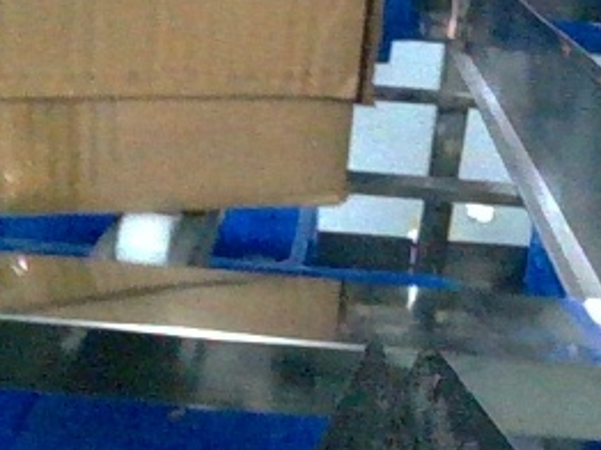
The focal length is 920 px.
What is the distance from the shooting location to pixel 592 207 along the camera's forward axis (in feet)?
1.573

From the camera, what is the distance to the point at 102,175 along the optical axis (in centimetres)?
37.3

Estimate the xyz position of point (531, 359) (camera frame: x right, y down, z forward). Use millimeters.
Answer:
(81, 47, 327)

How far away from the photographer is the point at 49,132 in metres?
0.359

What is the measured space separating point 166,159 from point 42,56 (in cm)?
6.5

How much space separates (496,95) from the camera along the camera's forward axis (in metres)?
0.753

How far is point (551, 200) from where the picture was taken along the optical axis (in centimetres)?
56.1

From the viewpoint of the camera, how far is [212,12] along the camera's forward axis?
0.354 m

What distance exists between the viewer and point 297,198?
40.2 centimetres

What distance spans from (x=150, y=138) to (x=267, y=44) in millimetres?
61

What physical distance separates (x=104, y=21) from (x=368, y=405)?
0.287 metres

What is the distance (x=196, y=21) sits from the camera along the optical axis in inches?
13.93

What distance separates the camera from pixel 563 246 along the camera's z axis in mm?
499

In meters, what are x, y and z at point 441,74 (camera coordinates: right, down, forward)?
(0.134, -0.143, 0.862)

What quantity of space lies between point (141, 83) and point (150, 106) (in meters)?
0.011

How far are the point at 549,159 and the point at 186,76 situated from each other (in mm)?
289

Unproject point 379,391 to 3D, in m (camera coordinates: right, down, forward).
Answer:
(0.007, 0.015, 0.088)

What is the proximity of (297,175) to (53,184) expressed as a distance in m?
0.101
